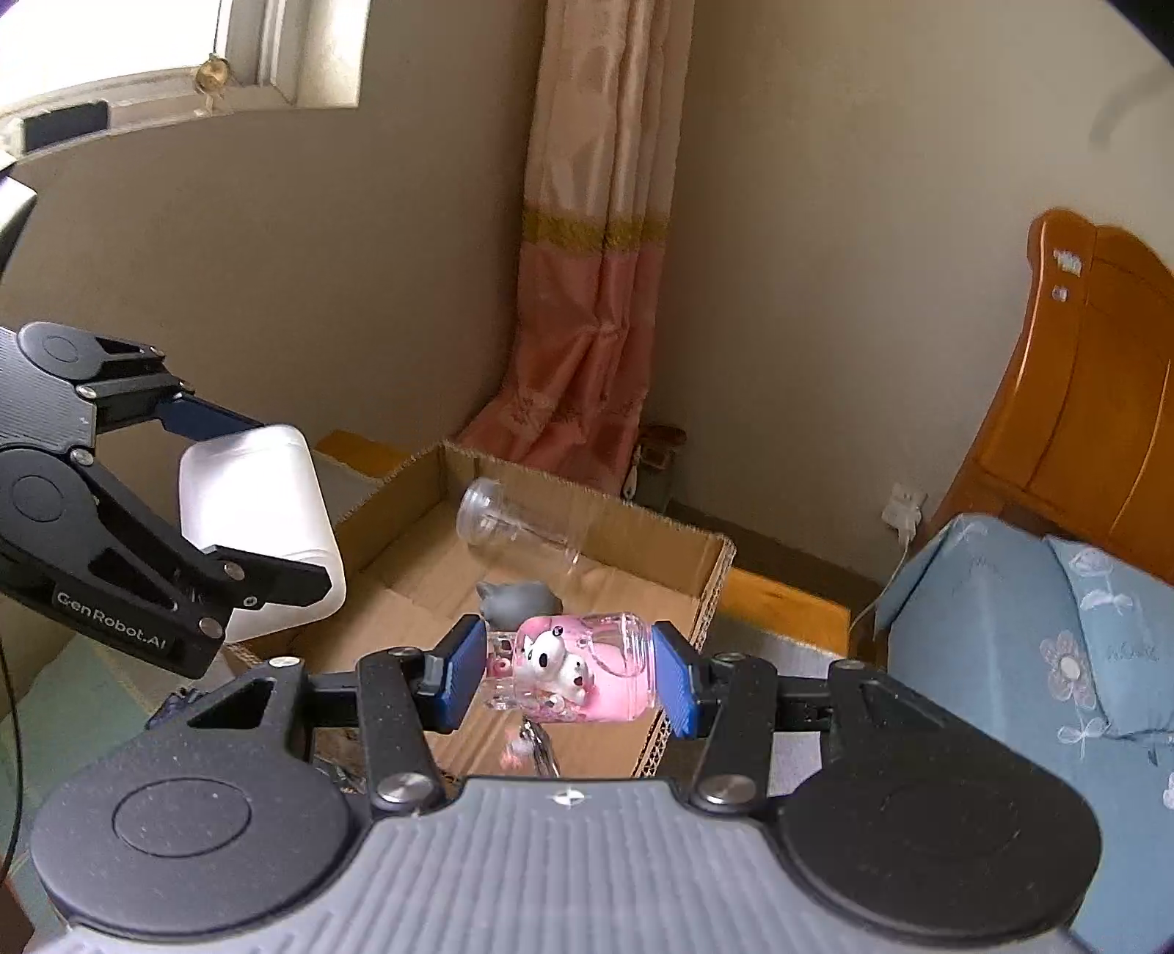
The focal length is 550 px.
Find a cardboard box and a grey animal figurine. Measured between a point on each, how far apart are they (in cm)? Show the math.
Cardboard box: pixel (413, 574), depth ≈ 39.9 cm
Grey animal figurine: pixel (507, 604), depth ≈ 33.8 cm
Gap across the image ≈ 8.0 cm
Depth gap = 39.9 - 33.8 = 6.1 cm
Straight-line distance = sqrt(gap across the image^2 + depth gap^2) = sqrt(8.0^2 + 6.1^2) = 10.1 cm
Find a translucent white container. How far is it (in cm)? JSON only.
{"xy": [250, 492], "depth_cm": 18.6}
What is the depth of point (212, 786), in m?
0.05
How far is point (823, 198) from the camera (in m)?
0.83
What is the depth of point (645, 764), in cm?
24.2
